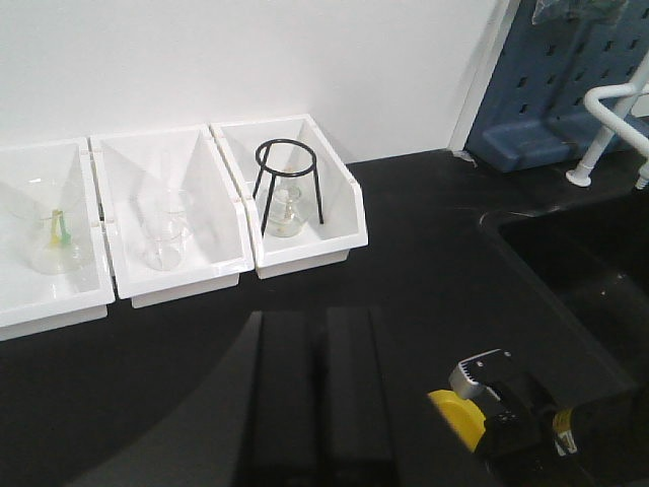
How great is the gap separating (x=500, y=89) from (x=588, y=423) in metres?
0.655

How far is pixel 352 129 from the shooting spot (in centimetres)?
83.7

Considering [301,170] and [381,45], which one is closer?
[301,170]

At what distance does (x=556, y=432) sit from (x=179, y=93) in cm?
56.9

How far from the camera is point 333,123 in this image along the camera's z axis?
2.662ft

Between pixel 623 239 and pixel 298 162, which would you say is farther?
pixel 623 239

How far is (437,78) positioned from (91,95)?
531 mm

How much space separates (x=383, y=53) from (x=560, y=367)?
0.497m

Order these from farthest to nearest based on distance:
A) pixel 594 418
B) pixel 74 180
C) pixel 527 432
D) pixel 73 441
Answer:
pixel 74 180
pixel 73 441
pixel 527 432
pixel 594 418

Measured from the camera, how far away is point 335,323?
0.103 m

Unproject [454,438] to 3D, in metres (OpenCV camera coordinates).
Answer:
(0.021, 0.032, 0.075)

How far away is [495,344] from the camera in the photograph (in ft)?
2.090

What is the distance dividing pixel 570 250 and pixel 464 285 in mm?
238

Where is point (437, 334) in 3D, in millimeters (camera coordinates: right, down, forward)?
(156, 142, 639)

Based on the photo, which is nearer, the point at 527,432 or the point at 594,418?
the point at 594,418

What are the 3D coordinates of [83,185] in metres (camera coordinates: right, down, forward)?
(-0.271, -0.045, 0.587)

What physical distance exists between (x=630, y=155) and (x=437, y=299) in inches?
24.46

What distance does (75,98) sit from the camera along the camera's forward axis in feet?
2.028

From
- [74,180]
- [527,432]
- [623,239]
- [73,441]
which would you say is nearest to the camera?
[527,432]

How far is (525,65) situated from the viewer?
33.58 inches

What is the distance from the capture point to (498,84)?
0.862m

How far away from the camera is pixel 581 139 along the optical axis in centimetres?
94.9

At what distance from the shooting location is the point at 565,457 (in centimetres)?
35.7
